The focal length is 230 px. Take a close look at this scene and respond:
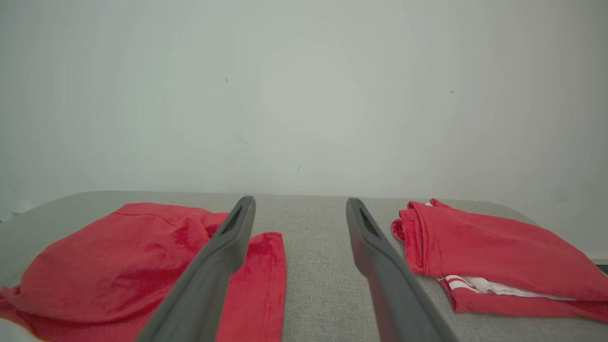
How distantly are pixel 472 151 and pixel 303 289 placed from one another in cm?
58.6

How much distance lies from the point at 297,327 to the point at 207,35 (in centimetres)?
62.8

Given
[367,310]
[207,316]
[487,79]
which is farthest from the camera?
[487,79]

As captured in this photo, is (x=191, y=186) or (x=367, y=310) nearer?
(x=367, y=310)

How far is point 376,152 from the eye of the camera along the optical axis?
2.071 ft

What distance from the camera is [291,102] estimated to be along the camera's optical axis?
606 mm

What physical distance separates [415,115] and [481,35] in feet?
0.71

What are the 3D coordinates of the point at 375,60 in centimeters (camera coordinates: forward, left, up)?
(54.4, -16.7, 26.6)

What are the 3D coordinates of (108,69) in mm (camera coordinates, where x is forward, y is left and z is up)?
(624, 539, 289)

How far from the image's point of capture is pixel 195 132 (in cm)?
66.9

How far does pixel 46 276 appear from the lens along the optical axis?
221mm

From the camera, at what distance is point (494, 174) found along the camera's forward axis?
614 millimetres

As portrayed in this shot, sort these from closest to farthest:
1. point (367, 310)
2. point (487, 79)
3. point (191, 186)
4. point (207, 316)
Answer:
1. point (207, 316)
2. point (367, 310)
3. point (487, 79)
4. point (191, 186)

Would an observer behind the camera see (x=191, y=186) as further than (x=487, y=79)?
Yes

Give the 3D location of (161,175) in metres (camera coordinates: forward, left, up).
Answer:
(0.740, 0.451, -0.005)

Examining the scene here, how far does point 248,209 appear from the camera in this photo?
97 millimetres

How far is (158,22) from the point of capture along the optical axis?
555 millimetres

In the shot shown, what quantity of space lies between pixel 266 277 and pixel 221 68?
0.53 m

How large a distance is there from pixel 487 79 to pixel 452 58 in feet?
0.33

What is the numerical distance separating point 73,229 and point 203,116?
37.7 centimetres

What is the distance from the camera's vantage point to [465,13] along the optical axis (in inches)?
19.31

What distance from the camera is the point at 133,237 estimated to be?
244 mm

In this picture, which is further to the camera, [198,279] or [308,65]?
[308,65]
